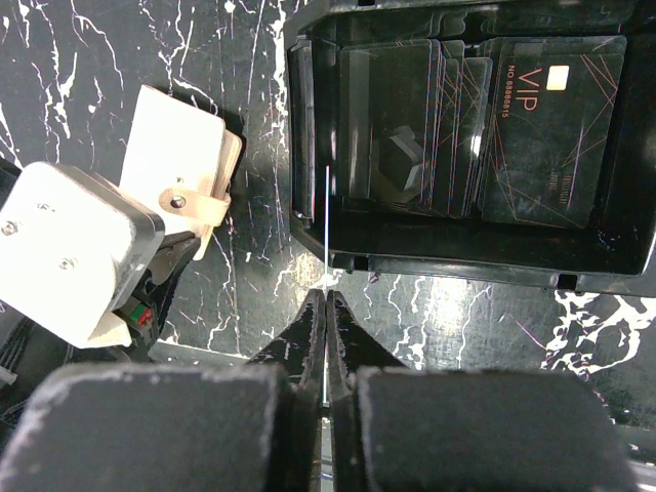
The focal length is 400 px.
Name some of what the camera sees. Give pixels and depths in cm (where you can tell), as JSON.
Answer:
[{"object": "thin credit card", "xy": [327, 224]}, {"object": "black tray", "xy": [304, 133], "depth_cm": 22.2}]

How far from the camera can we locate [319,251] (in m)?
0.211

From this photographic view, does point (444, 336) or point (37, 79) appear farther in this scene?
point (37, 79)

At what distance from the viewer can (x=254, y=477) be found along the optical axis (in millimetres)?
31

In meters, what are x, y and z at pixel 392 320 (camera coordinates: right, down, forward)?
(0.042, 0.049, 0.284)

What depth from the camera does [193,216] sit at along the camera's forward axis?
264mm

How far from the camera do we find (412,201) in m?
0.240

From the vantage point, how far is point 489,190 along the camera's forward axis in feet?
0.724

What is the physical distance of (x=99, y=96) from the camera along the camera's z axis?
296 millimetres

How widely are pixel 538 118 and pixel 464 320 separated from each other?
133 millimetres

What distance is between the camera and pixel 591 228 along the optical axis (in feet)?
0.686

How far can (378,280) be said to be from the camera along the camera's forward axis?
10.91 inches

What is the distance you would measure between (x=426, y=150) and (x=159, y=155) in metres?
0.181

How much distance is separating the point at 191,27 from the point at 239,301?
0.196m

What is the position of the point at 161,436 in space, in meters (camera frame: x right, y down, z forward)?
(-0.013, 0.014, 0.031)

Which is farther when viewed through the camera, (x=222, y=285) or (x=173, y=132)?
(x=222, y=285)

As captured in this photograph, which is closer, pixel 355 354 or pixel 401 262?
pixel 355 354

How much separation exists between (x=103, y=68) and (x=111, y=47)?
0.017 meters
